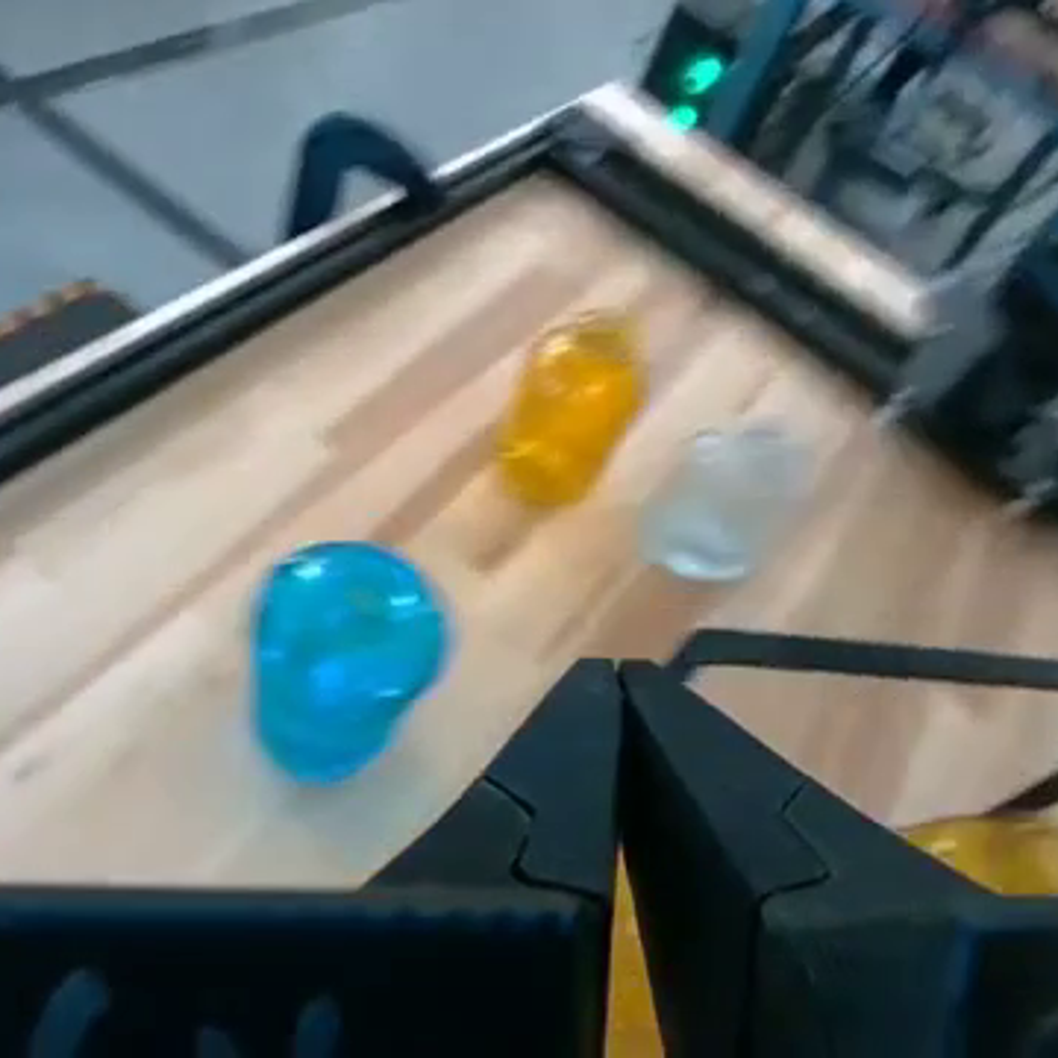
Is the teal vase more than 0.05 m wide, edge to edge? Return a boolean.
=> True
